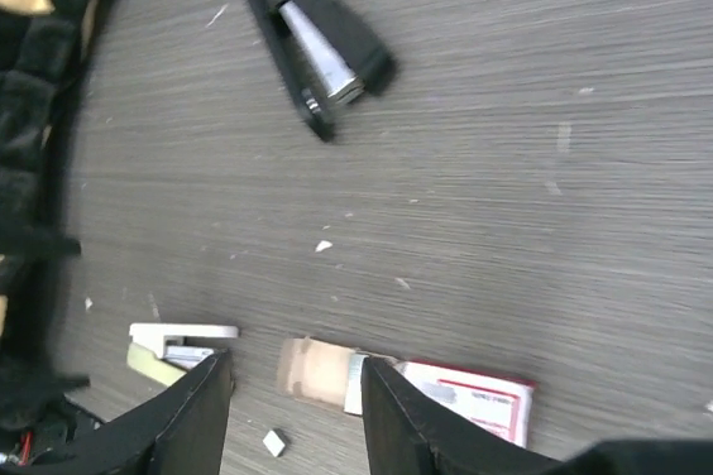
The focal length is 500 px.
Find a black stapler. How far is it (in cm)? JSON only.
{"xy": [317, 32], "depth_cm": 32.3}
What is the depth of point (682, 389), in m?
0.218
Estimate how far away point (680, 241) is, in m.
0.223
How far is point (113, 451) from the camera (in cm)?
7.6
